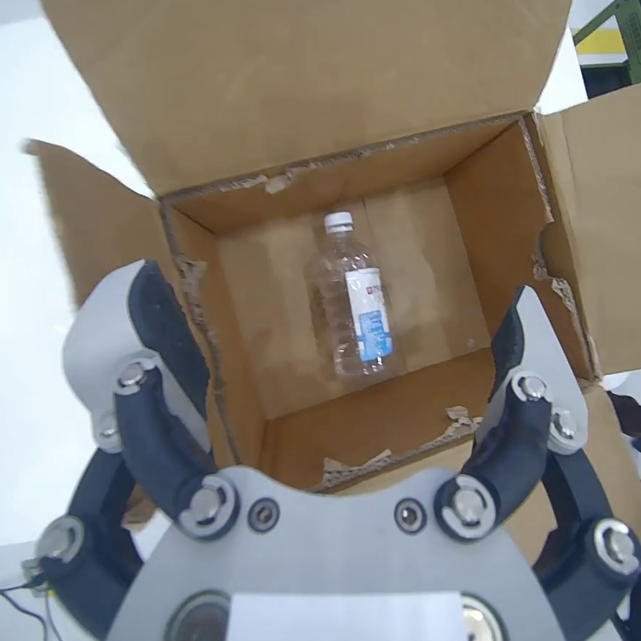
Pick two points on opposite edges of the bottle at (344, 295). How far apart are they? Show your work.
Actual size ≈ 6.3 cm
Edges: (321, 300), (381, 289)
Apparent size = √((381 - 321)² + (300 - 289)²) = 61 px
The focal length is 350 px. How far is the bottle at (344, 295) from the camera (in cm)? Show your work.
Distance = focal length × actual size / apparent size = 350 × 6.3 / 61 = 36.1 cm
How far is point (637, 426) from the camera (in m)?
0.965
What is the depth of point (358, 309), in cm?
34.0
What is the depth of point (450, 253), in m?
0.433
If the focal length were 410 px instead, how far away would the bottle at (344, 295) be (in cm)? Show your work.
Distance = focal length × actual size / apparent size = 410 × 6.3 / 61 = 42.3 cm
